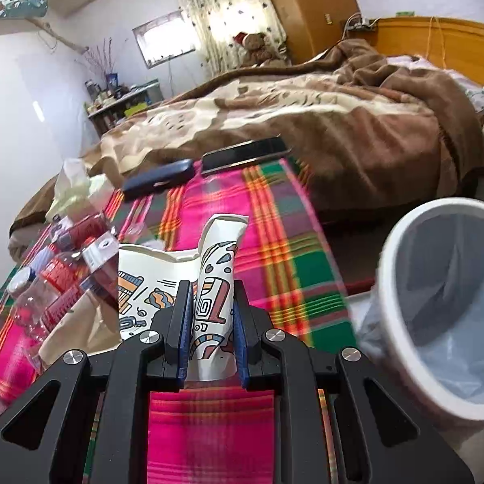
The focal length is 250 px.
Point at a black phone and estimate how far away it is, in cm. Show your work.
Pixel: (259, 151)
Opposite edges: (201, 164), (285, 144)
Apparent size = sqrt((285 - 201)^2 + (164 - 144)^2) = 86 px
Real size ≈ 15.2 cm
Distance from the camera = focal length * real size / apparent size = 250 * 15.2 / 86 = 44.2 cm
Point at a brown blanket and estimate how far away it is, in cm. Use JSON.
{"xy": [380, 136], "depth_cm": 49.3}
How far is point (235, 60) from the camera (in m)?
2.10
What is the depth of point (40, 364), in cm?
19.2
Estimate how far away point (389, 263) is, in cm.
16.8
